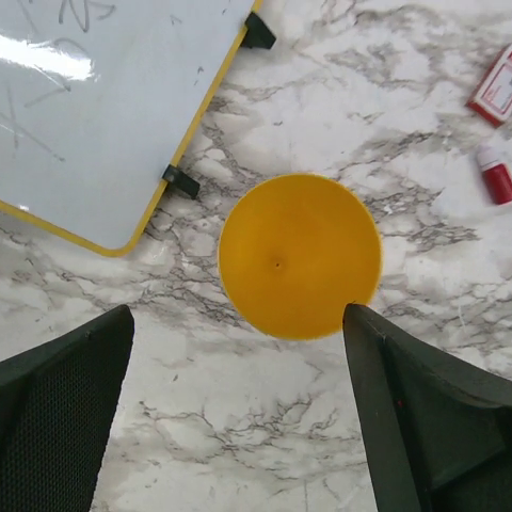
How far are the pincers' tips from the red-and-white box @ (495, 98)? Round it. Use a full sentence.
The red-and-white box lies roughly 36 cm from the fingertips.
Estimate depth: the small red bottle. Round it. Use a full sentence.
The distance from the camera to the small red bottle is 37 cm.
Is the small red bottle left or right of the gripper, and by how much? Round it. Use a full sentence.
The left-right offset of the small red bottle with respect to the end effector is 22 cm right.
